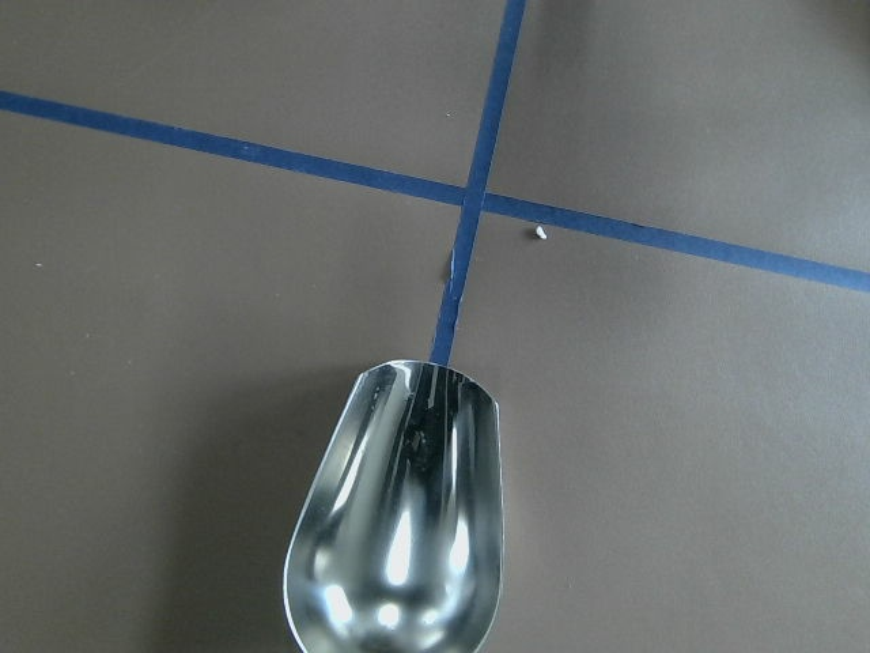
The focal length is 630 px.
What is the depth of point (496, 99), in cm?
33.7
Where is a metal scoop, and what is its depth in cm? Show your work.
Pixel: (394, 567)
Edge pixels: (305, 506), (500, 506)
Size in the image = 500 - 305 = 195 px
Real size ≈ 9.3 cm
Distance from the camera = focal length × real size / size in the image = 630 × 9.3 / 195 = 30.0 cm
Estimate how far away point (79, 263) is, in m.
0.328
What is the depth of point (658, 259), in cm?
33.3
